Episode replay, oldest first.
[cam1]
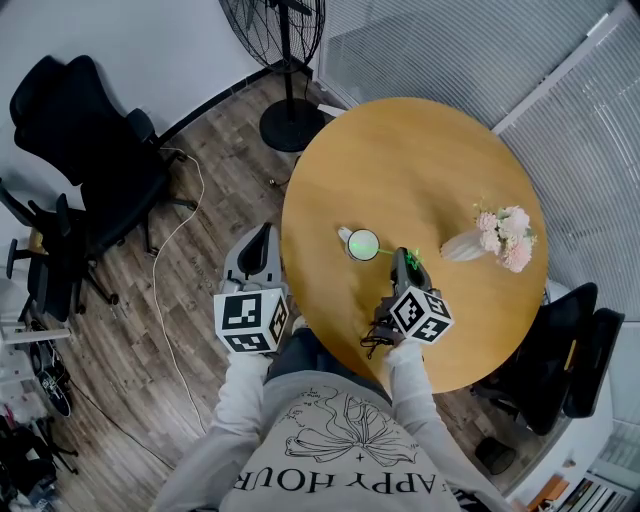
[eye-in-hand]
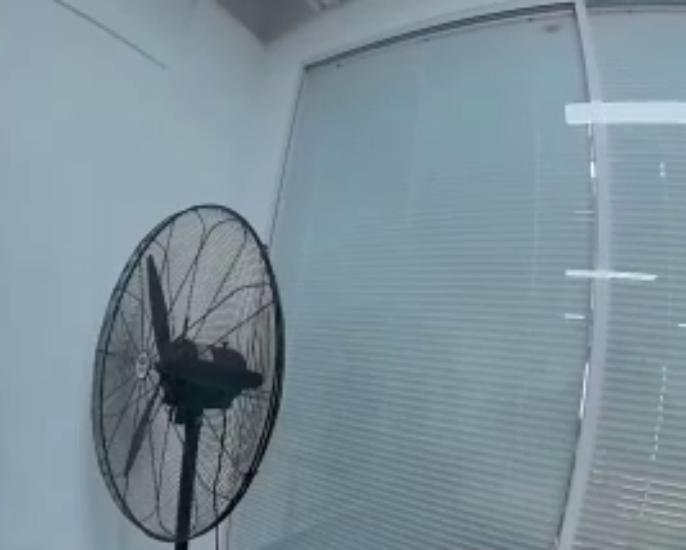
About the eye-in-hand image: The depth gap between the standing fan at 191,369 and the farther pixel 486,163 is 36.6 cm.
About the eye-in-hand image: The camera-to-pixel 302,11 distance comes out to 195.8 cm.
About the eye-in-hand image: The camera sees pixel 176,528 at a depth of 69.6 cm.
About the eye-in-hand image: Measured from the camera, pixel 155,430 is 88.5 cm away.
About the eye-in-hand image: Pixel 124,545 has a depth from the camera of 109.2 cm.
